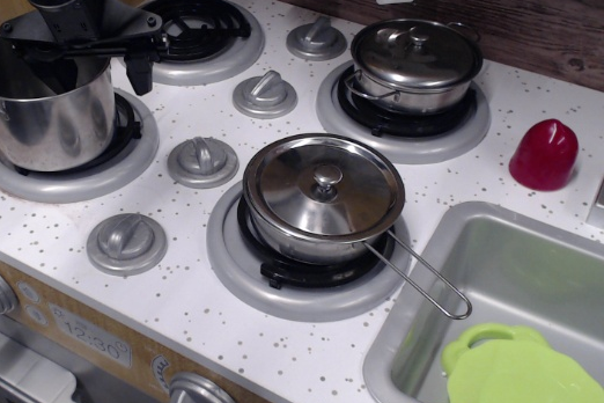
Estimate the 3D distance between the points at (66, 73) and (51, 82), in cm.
1.6
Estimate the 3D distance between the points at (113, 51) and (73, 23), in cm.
4.2
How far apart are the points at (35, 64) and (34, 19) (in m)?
0.028
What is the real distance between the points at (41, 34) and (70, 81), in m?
0.059
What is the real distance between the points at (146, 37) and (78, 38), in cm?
4.3
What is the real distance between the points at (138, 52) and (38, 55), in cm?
6.5
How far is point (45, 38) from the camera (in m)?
0.435
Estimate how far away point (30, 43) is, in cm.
44.8
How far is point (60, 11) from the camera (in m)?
0.405
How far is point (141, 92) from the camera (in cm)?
48.4
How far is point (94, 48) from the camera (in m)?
0.451
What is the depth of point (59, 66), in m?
0.474
